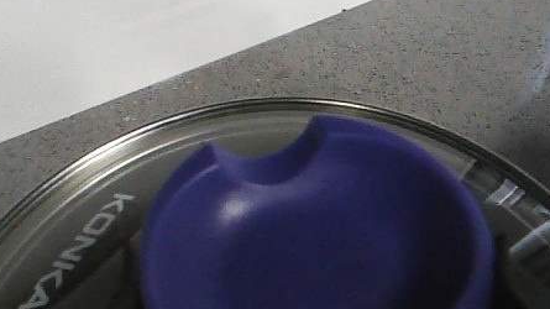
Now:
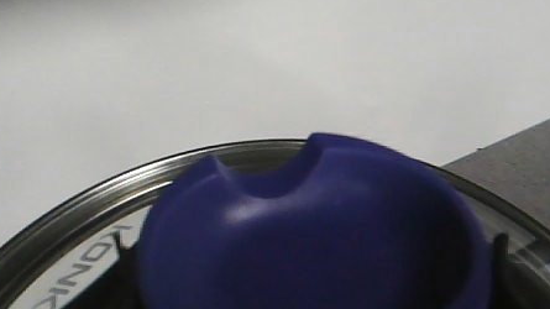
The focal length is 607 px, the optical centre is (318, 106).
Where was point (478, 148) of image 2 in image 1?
[343, 10]
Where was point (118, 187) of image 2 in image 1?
moved
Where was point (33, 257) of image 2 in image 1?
moved
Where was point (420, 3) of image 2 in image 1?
out of view
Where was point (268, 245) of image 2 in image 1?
moved
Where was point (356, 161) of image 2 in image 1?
moved
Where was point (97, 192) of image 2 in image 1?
moved
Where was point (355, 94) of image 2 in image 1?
out of view
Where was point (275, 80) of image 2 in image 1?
out of view
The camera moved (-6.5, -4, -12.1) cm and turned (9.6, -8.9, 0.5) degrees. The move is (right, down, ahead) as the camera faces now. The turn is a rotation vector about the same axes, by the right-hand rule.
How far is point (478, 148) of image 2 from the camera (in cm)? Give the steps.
Same point in image 1: (343, 10)
Lens distortion: small
With the camera's turn undone = (343, 10) rotated by (-9.6, 8.9, -0.5) degrees = (438, 111)
Shift in x = 438 - 478 = -40 px
Pixels from centre = 438 - 318 = 120 px
Depth = (focal length * move right - pixels from centre * move ahead) / shift = (607 * (-6.5) - 120 * (-12.1)) / (-40) = (-3945.5 - (-1452)) / (-40) = -2493.5 / (-40) = 62.3 cm
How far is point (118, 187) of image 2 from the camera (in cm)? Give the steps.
Same point in image 1: it moved, so can't triangulate
Depth ≈ 19.2 cm
